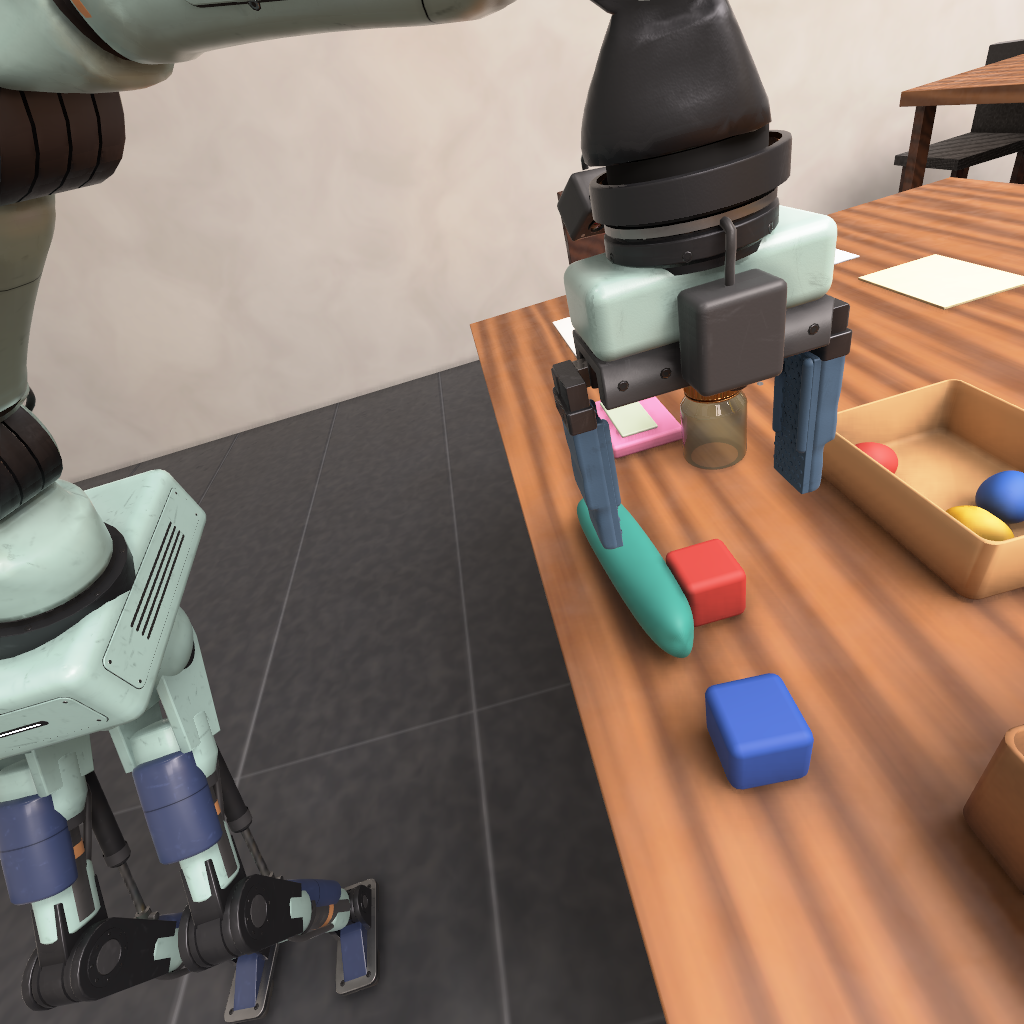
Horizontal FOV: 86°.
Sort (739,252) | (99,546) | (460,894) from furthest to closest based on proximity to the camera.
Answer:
(460,894), (99,546), (739,252)

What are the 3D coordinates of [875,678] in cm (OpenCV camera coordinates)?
(25.4, 11.6, 37.8)

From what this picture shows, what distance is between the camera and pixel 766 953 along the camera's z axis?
0.924 ft

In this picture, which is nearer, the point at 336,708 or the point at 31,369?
the point at 336,708

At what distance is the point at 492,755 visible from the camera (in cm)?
120.0

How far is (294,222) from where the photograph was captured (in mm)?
2548

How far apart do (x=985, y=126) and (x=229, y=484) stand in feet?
12.399

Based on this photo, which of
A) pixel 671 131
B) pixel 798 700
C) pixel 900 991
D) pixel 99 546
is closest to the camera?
pixel 671 131

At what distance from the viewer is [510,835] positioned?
1.061m

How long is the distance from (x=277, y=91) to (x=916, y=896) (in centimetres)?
303.7

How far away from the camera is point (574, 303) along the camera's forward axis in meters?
0.223

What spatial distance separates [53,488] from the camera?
0.493m

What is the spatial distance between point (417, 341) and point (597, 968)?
2742 millimetres

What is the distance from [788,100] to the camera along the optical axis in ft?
8.391

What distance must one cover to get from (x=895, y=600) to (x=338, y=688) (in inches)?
53.13

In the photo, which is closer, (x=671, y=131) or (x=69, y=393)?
(x=671, y=131)

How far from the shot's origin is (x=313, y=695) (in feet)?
4.787

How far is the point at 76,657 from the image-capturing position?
48.3 centimetres

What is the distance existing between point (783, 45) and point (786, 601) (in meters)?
3.105

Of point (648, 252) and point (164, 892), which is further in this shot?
point (164, 892)

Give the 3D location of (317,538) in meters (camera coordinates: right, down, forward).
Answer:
(-0.736, 0.100, 2.050)

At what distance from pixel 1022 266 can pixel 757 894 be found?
964 millimetres

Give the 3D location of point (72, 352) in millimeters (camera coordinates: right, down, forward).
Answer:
(-2215, -804, 2731)
